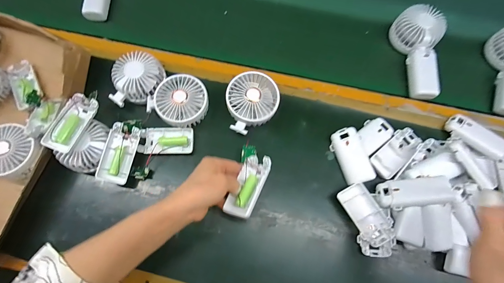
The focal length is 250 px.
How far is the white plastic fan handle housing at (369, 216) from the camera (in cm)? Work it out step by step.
Endpoints: (353, 184), (386, 257)
Physical size ≈ 12.5 cm
Size in pixels = √((386 − 353)² + (257 − 184)²) = 80 px
Depth = focal length × physical size / size in pixels = 250 × 12.5 / 80 = 39.1 cm
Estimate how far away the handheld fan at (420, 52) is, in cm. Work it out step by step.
Endpoints: (421, 3), (411, 98)
Physical size ≈ 17.4 cm
Size in pixels = √((421 − 411)² + (98 − 3)²) = 96 px
Depth = focal length × physical size / size in pixels = 250 × 17.4 / 96 = 45.3 cm
